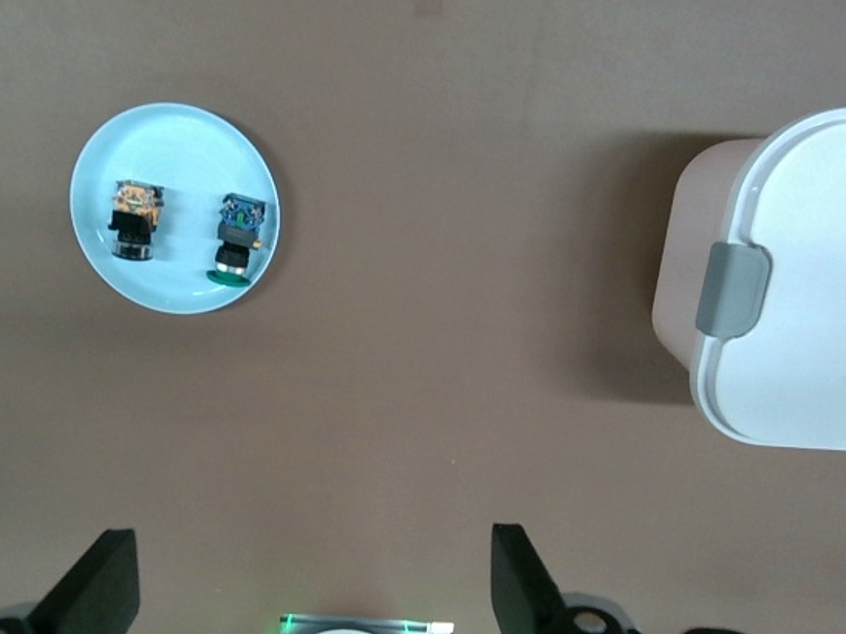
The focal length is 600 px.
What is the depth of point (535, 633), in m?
0.112
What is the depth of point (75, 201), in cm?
52.3
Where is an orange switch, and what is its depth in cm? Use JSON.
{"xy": [132, 221], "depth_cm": 51.4}
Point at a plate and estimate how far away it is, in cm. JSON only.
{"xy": [173, 144], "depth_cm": 52.2}
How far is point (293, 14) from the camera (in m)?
0.491
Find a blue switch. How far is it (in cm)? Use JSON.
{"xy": [238, 237], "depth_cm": 51.7}
